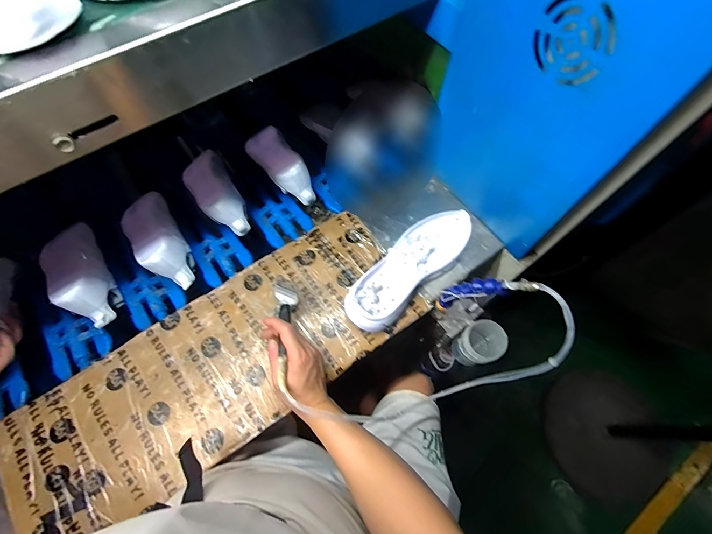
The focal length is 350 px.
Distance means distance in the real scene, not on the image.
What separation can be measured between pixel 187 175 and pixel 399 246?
472mm

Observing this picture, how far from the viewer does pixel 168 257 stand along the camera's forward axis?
60.8 cm

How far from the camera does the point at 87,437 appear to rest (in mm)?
525

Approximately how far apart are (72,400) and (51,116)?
447 millimetres

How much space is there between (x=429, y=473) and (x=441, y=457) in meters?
0.061

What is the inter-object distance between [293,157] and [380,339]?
1.315ft

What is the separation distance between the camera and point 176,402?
54.5 centimetres

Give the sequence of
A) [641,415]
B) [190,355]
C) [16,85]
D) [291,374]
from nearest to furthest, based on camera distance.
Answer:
[16,85], [291,374], [190,355], [641,415]

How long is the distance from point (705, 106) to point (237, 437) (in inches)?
27.70

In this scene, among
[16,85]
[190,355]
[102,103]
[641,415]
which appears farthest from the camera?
[641,415]

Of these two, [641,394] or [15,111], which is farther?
[641,394]

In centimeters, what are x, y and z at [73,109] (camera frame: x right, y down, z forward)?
(-26.1, -14.6, 32.4)

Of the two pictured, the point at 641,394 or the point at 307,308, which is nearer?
the point at 307,308

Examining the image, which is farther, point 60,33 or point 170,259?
point 170,259

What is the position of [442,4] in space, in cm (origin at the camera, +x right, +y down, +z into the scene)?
(12.3, -37.5, 49.8)

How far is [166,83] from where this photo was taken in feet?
1.192

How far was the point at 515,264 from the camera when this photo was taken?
68.0 cm

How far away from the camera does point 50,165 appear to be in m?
0.350

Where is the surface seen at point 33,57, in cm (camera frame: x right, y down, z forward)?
(-27.4, -17.8, 29.7)

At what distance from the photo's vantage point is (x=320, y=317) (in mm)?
608

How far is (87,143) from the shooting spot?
14.02 inches

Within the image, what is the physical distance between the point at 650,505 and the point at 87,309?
1734mm

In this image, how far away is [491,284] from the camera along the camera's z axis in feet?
1.651
